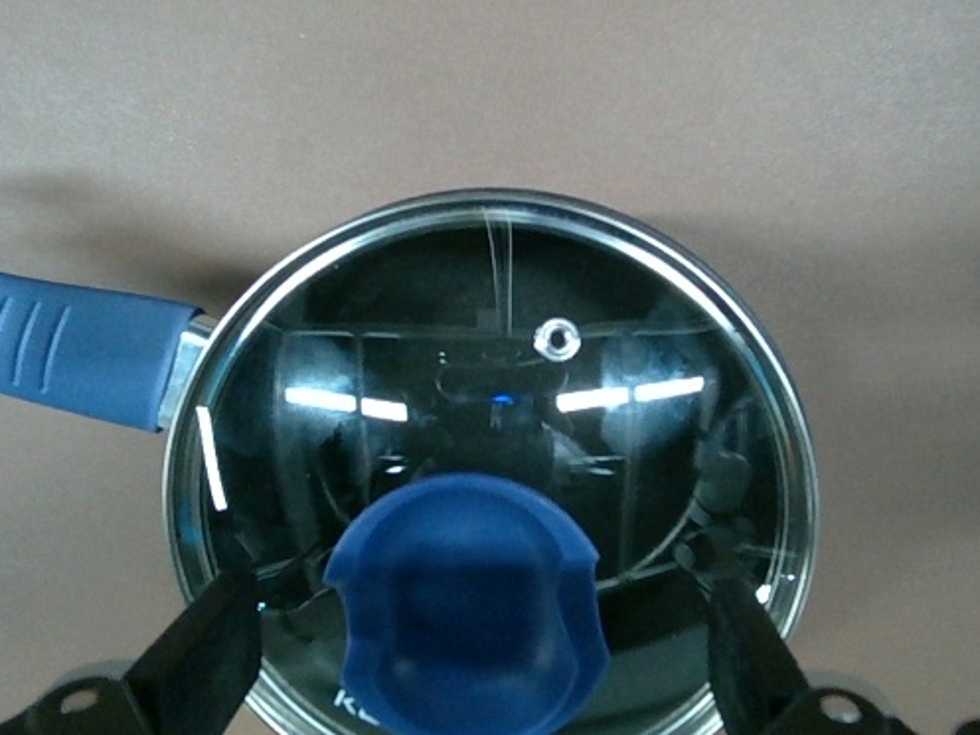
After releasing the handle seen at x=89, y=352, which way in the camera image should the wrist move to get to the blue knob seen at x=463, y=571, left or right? right
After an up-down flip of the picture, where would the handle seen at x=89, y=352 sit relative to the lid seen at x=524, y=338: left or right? left
